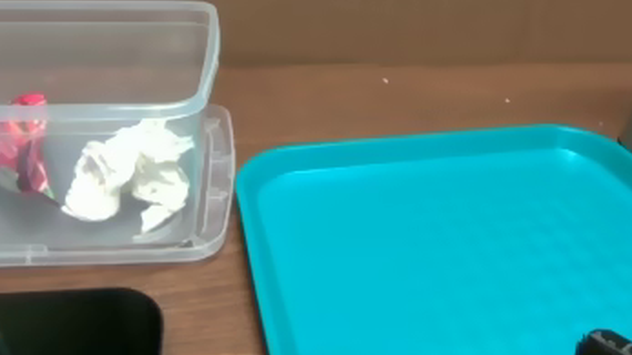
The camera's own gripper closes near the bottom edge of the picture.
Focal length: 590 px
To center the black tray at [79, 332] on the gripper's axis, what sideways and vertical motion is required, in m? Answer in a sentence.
To center the black tray at [79, 332] on the tool axis, the gripper moves 0.101 m to the left and 0.130 m down.
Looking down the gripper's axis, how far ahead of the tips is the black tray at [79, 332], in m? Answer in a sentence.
The gripper's remaining advance to be level with the black tray is 0.140 m.
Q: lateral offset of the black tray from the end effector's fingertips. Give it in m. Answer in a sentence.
The side-to-side move that centers the gripper on the black tray is 0.101 m to the left.
